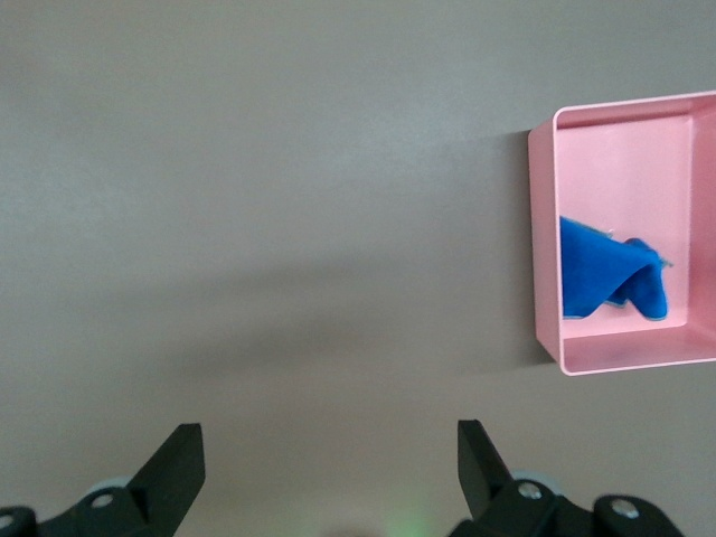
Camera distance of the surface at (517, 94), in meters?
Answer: The camera is 0.575 m from the surface at (517, 94).
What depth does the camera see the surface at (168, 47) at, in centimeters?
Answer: I'd estimate 56.6 cm.
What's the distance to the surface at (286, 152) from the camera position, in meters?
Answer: About 0.589 m from the camera.
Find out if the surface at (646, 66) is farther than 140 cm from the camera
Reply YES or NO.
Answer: NO.
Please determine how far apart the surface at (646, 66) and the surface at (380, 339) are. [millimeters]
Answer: Roughly 514 mm in a straight line.
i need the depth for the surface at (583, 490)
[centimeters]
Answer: It's 67.6 cm away.
